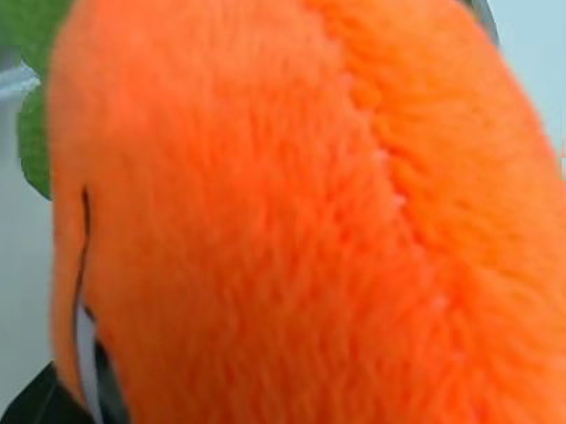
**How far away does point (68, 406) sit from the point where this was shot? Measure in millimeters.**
66 mm

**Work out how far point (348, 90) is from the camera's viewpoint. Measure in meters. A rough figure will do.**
0.05 m

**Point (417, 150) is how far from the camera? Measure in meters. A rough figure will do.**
0.05 m

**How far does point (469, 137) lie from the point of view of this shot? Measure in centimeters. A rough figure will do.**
5 cm

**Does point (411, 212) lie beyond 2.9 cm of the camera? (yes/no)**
Yes

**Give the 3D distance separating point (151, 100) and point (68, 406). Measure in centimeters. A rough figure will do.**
4 cm

